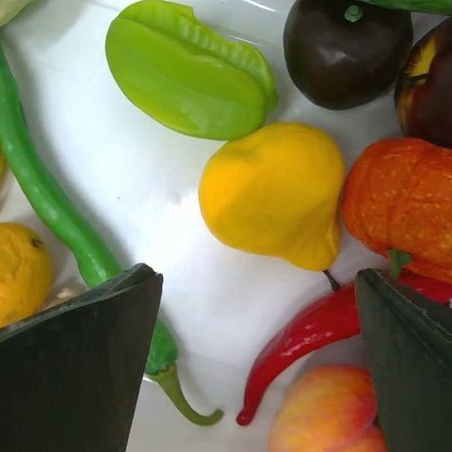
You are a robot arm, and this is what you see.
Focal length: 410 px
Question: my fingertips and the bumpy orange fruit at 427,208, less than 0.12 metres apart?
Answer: Yes

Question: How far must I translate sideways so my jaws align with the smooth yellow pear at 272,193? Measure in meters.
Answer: Right: 0.007 metres

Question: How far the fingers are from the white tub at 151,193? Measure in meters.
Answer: 0.123 metres

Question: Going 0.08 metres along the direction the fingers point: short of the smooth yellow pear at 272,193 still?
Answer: No

